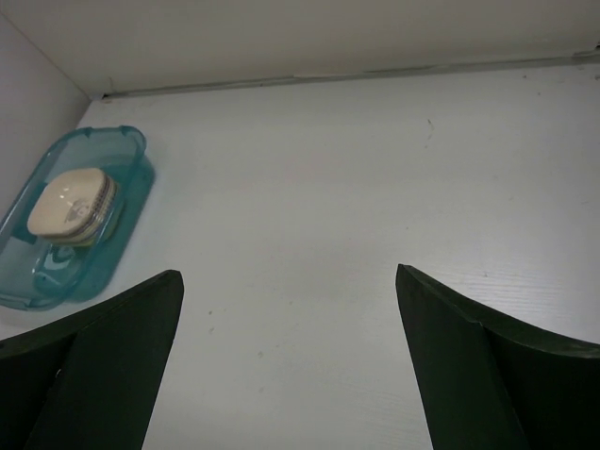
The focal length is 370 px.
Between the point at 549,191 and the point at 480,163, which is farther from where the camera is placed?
the point at 480,163

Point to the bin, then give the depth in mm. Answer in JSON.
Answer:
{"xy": [121, 234], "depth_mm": 672}

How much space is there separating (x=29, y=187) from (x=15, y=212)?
0.06 m

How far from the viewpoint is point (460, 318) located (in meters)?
0.09

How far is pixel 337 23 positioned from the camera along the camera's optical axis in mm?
665

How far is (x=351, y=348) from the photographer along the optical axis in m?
0.49

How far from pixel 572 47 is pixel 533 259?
0.40 m

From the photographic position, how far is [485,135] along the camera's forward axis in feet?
1.94

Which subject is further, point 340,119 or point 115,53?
point 115,53

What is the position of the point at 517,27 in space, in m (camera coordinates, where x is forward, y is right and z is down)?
(0.608, 0.359, -0.325)

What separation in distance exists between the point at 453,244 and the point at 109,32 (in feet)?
2.63

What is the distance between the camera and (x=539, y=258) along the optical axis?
480mm

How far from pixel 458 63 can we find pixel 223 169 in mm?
478

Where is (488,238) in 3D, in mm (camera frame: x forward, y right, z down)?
(510, 259, 18)

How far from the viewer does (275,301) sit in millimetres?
551

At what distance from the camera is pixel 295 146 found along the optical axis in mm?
687

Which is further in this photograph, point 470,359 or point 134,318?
point 134,318

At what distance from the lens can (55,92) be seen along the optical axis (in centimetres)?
93.1
